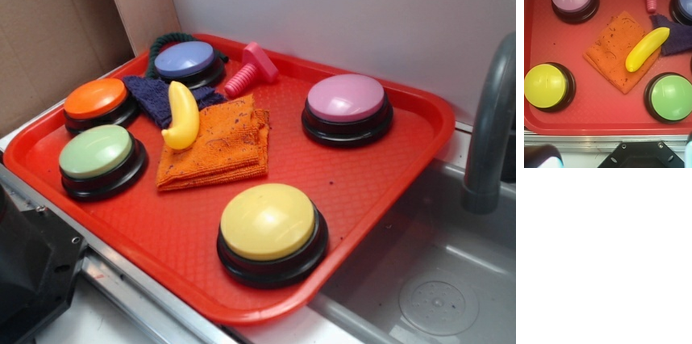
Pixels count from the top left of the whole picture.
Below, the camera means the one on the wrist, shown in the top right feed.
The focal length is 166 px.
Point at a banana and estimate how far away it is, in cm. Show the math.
Location: (646, 49)
Endpoints: (626, 68), (666, 27)
Span in pixels = √((666 − 626)² + (68 − 27)²) = 57 px
Physical span ≈ 8.7 cm
Depth = focal length × physical span ÷ span in pixels = 166 × 8.7 ÷ 57 = 25.3 cm
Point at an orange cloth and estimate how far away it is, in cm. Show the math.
Location: (613, 56)
Endpoints: (602, 75), (643, 30)
Span in pixels = √((643 − 602)² + (75 − 30)²) = 61 px
Physical span ≈ 10.2 cm
Depth = focal length × physical span ÷ span in pixels = 166 × 10.2 ÷ 61 = 27.8 cm
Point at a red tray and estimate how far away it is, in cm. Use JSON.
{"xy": [530, 119], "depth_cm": 27.0}
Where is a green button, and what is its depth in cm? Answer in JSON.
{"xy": [670, 96], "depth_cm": 25.3}
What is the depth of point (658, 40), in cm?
25.4
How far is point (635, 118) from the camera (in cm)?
28.2
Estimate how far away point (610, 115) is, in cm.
28.1
